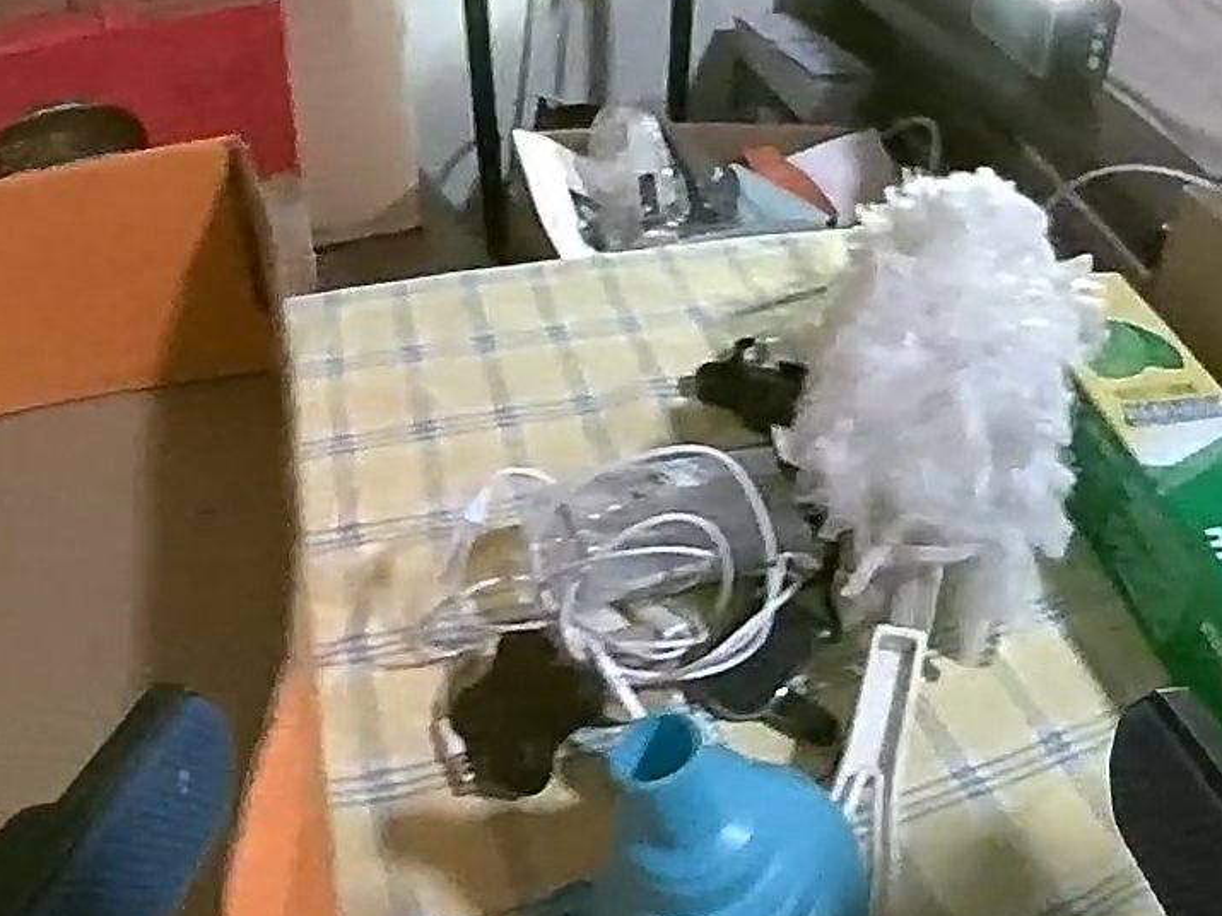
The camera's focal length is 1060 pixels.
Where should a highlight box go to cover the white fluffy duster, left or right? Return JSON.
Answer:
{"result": "right"}
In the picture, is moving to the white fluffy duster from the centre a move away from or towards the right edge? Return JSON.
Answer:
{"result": "towards"}
